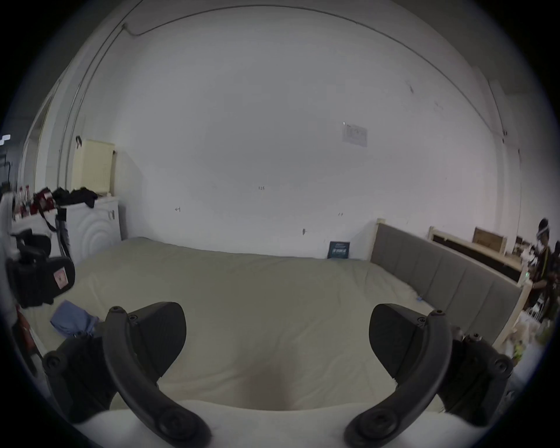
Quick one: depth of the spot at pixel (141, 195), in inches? 41.6 in
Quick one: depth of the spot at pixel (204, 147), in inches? 40.7 in
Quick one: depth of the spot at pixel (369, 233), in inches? 48.6 in
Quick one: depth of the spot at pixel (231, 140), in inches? 40.9 in
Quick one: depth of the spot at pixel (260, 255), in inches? 44.5 in
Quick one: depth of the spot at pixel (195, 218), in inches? 44.2 in
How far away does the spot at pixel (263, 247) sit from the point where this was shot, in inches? 47.0 in
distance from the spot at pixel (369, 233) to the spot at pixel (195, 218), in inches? 53.7 in
